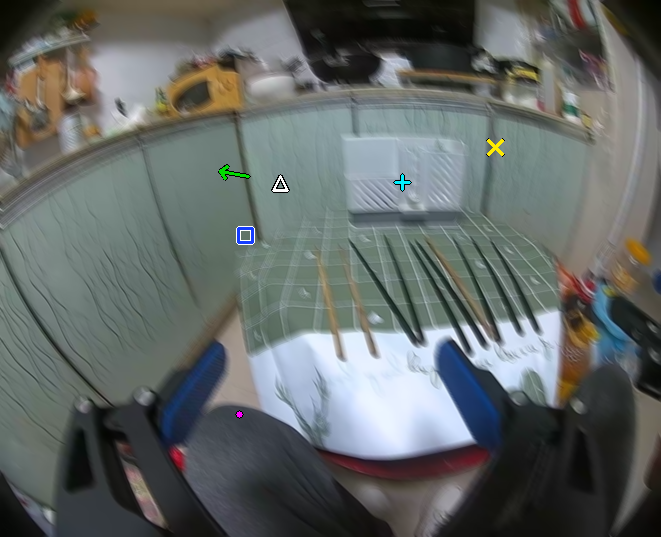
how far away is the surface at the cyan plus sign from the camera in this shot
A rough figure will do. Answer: Somewhere near 46 cm.
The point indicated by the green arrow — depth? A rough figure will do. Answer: Looks like 80 cm.
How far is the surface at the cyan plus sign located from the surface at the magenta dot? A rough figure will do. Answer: It comes to 46 cm.
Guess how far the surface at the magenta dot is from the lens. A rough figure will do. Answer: Roughly 20 cm from the viewpoint.
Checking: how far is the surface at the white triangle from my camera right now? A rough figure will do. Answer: 93 cm from the camera.
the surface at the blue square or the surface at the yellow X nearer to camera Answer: the surface at the yellow X
